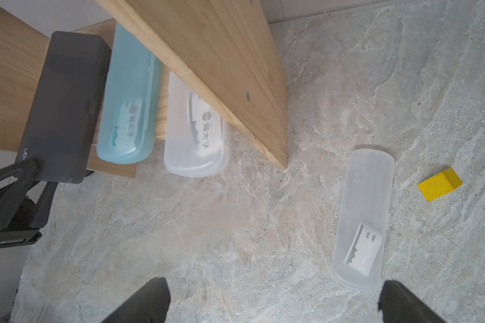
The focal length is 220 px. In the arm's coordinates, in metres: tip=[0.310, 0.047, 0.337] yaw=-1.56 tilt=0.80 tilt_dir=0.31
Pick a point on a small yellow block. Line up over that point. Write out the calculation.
Small yellow block: at (445, 181)
Where the gripper would land: (327, 247)
Error right in the image ≈ 0.184 m
Error up in the image ≈ 0.095 m
Image right, in the arm's axes = (cos(yaw), sin(yaw)) = (cos(-1.56), sin(-1.56)) = (0.011, -1.000)
Image up, in the arm's axes = (-sin(yaw), cos(yaw)) = (1.000, 0.011)
Move = error right × image right + error up × image up = 0.184 × (0.011, -1.000) + 0.095 × (1.000, 0.011) = (0.097, -0.183) m
Target = tip + move = (0.310, 0.047) + (0.097, -0.183) = (0.407, -0.136) m
Distance to move = √(0.097² + (-0.183)²) = 0.207 m
Already lined up (within 0.02 m)? 0.207 ≥ 0.02, so no
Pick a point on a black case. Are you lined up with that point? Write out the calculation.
Black case: at (68, 94)
Where the gripper would land: (327, 247)
Error right in the image ≈ -0.316 m
Error up in the image ≈ 0.187 m
Image right, in the arm's axes = (cos(yaw), sin(yaw)) = (cos(-1.56), sin(-1.56)) = (0.011, -1.000)
Image up, in the arm's axes = (-sin(yaw), cos(yaw)) = (1.000, 0.011)
Move = error right × image right + error up × image up = -0.316 × (0.011, -1.000) + 0.187 × (1.000, 0.011) = (0.184, 0.318) m
Target = tip + move = (0.310, 0.047) + (0.184, 0.318) = (0.494, 0.365) m
Distance to move = √(0.184² + 0.318²) = 0.367 m
Lined up (within 0.02 m)? 0.367 ≥ 0.02, so no
